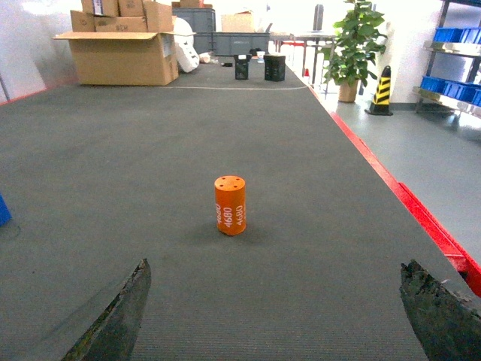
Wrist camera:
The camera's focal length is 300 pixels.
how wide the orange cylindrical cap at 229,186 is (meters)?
0.042
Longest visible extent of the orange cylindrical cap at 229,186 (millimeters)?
88
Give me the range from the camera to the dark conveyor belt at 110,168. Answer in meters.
0.662
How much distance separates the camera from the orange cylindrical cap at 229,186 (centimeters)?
42.5
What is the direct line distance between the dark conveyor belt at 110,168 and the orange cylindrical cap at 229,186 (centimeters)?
36.5
